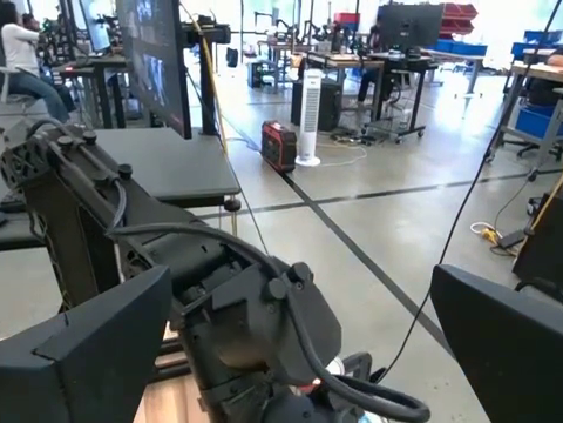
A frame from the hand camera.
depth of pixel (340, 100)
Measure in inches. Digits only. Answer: 188.2
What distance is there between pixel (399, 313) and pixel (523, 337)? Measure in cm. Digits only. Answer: 214.7
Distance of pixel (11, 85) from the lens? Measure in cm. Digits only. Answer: 404.0
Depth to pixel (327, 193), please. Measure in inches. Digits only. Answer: 132.5
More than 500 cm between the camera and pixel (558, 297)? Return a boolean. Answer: False
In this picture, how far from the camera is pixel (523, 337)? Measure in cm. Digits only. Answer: 7.4
